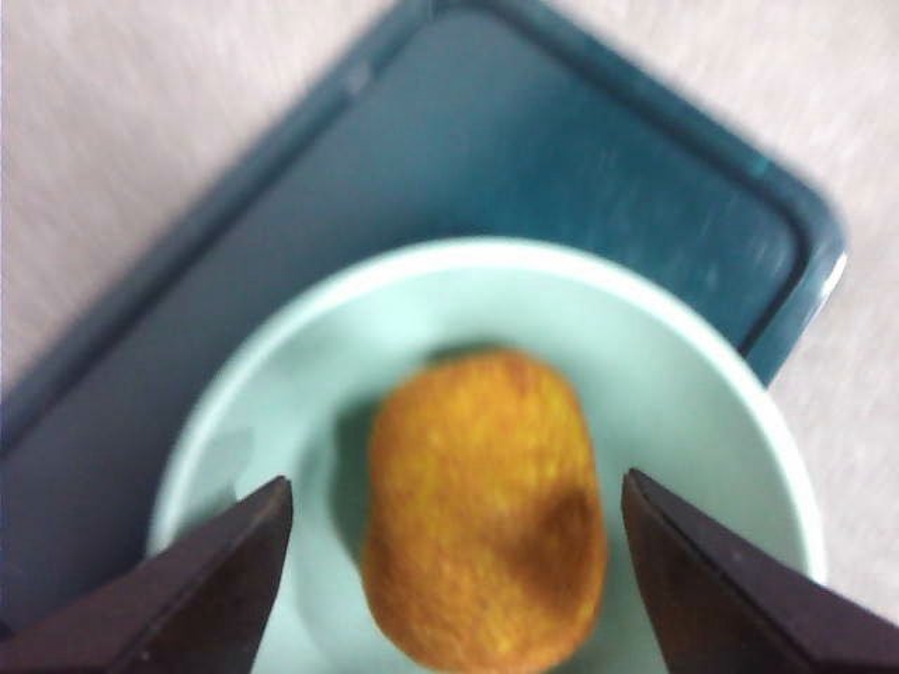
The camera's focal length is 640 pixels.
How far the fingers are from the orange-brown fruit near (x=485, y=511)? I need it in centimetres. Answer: 0.9
